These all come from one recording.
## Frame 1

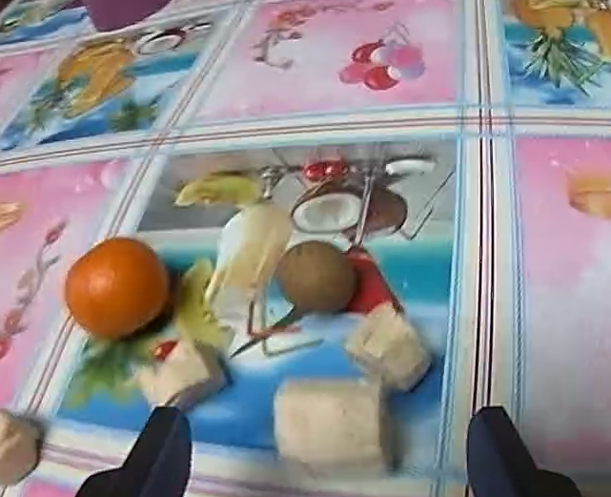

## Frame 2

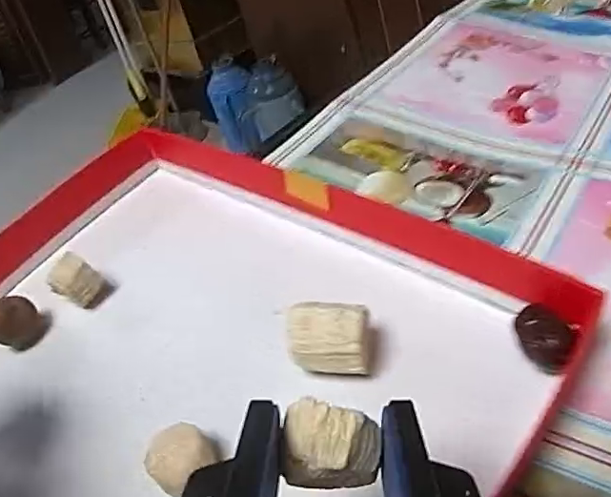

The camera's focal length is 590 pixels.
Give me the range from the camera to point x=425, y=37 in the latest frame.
Around 40.7 cm
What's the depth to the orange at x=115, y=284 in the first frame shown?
Around 17.5 cm
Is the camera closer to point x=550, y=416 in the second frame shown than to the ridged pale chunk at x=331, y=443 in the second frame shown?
No
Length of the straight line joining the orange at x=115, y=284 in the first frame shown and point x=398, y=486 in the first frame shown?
Around 10.2 cm
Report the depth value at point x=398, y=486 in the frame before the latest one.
Around 13.9 cm
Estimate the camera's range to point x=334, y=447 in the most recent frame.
Around 11.0 cm
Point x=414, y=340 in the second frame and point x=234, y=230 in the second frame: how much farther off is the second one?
Around 6.9 cm
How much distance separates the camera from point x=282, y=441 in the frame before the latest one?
Around 13.6 cm
